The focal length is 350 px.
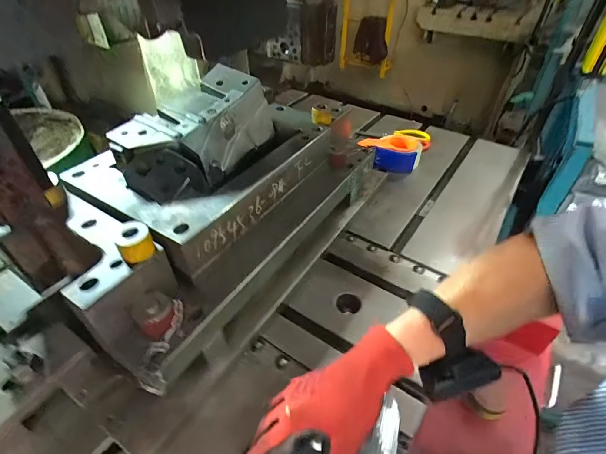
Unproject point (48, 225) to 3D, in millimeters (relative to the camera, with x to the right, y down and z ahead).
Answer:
(-363, -2, 496)

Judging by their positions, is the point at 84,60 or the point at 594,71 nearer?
the point at 594,71

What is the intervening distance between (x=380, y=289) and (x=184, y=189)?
38.0 centimetres

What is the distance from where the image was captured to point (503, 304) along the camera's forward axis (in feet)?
1.028

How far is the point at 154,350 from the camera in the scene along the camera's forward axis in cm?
41.1

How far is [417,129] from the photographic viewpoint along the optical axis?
1.065 metres

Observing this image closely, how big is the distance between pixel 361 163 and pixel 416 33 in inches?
79.44

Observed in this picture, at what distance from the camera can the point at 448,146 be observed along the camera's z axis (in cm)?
102.6

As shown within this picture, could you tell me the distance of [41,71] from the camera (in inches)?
67.41

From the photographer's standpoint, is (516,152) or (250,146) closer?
(250,146)

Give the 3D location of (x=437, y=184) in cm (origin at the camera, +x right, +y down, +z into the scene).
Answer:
(34.4, -10.9, 88.5)

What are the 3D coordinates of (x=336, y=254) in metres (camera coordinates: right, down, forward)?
(0.067, 0.055, 0.701)

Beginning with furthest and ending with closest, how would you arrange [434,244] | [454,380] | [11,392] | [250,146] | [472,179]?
[472,179]
[434,244]
[250,146]
[11,392]
[454,380]

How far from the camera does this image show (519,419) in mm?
527

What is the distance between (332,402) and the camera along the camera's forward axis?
0.301 metres

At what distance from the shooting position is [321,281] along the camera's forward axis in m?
0.663

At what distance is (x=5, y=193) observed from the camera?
305 mm

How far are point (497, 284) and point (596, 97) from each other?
3.313ft

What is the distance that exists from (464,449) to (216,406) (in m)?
0.379

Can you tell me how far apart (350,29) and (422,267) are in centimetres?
229.9

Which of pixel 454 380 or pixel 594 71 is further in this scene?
pixel 594 71

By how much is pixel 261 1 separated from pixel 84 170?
422 millimetres

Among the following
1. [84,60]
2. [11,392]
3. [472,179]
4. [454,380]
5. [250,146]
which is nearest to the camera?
[454,380]
